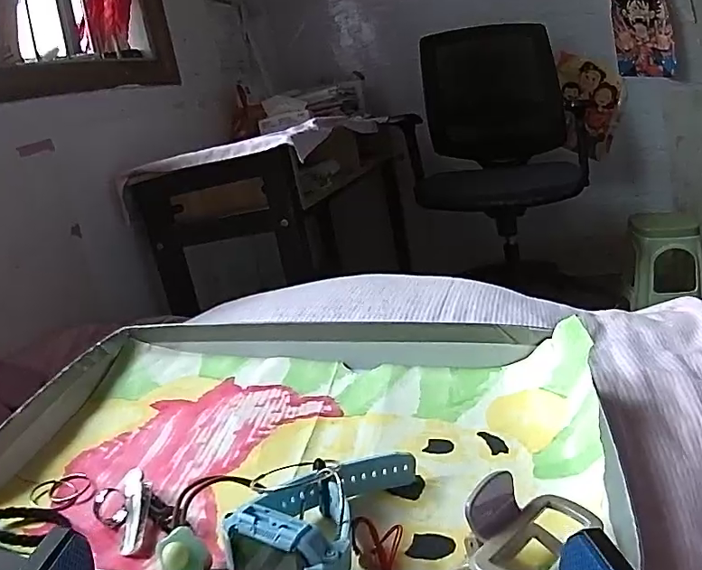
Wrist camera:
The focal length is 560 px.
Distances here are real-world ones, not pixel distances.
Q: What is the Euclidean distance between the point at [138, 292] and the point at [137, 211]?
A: about 17.9 cm
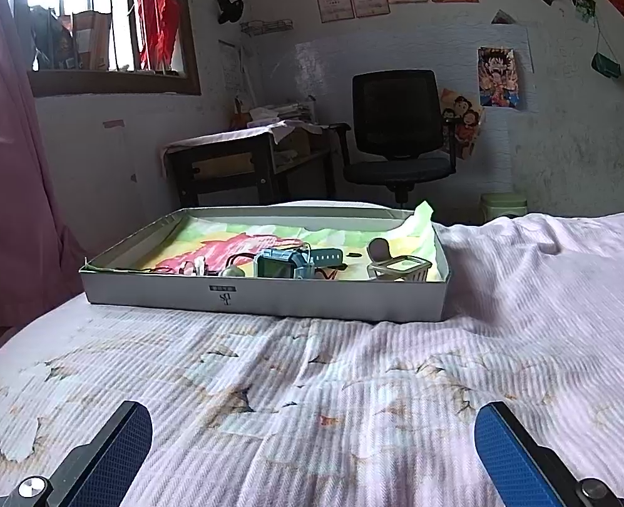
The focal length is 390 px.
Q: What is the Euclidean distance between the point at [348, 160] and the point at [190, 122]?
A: about 80.1 cm
